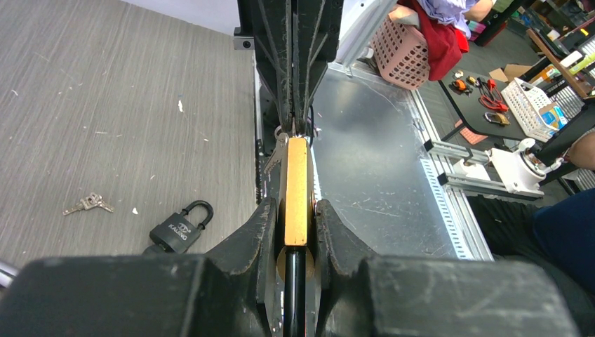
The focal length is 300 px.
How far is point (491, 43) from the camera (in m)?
4.245
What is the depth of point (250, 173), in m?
0.578
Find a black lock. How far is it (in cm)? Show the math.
Location: (174, 234)
Edges: (168, 218), (189, 246)
Span in the image = √((189 − 168)² + (246 − 218)²) = 35 px
Real span ≈ 5.3 cm
Depth = focal length × real span ÷ span in the image = 300 × 5.3 ÷ 35 = 45.4 cm
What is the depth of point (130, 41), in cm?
62.9
